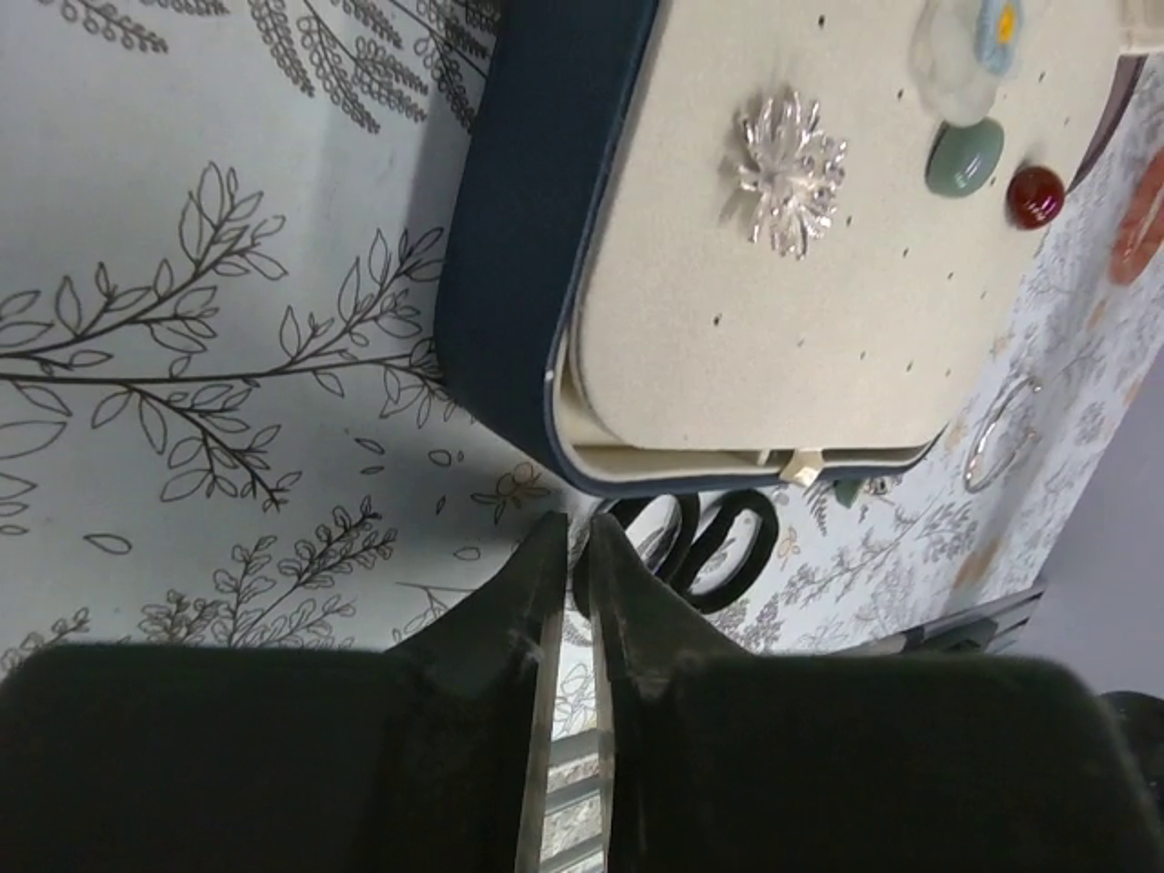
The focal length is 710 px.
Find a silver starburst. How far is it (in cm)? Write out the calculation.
Pixel: (793, 171)
Opposite edges: (792, 90), (792, 255)
Size in the image = 255 - 90 = 165 px
Real size ≈ 2.3 cm
Depth = focal length · real size / size in the image = 710 · 2.3 / 165 = 9.9 cm
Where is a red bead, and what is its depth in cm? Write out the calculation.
Pixel: (1037, 195)
Opposite edges: (1012, 219), (1055, 175)
Size in the image = √((1055 - 1012)² + (219 - 175)²) = 62 px
Real size ≈ 1.3 cm
Depth = focal length · real size / size in the image = 710 · 1.3 / 62 = 14.9 cm
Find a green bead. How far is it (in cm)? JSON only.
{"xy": [968, 153], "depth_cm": 12.3}
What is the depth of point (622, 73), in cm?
7.9
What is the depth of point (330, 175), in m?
0.092
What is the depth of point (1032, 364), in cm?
34.6
